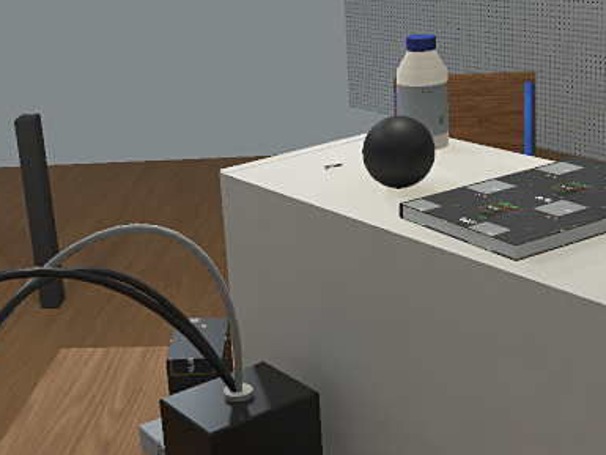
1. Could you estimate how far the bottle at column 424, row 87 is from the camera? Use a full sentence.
The bottle at column 424, row 87 lies at roughly 110.5 cm from the camera.
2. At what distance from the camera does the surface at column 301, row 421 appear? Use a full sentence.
The surface at column 301, row 421 has a depth from the camera of 97.0 cm.
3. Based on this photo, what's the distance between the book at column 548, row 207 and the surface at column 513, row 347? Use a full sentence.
Measured in 3D, the distance from the book at column 548, row 207 to the surface at column 513, row 347 is 13.8 cm.
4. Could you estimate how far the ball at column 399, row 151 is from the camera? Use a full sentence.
The distance between the lens and the ball at column 399, row 151 is 96.7 cm.
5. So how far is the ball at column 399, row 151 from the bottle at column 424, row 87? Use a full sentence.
The real-world distance between the ball at column 399, row 151 and the bottle at column 424, row 87 is approximately 16.2 cm.
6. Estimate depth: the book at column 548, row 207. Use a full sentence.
The book at column 548, row 207 has a depth from the camera of 88.8 cm.
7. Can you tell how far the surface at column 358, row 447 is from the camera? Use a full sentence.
In camera coordinates, the surface at column 358, row 447 has a depth of 101.2 cm.
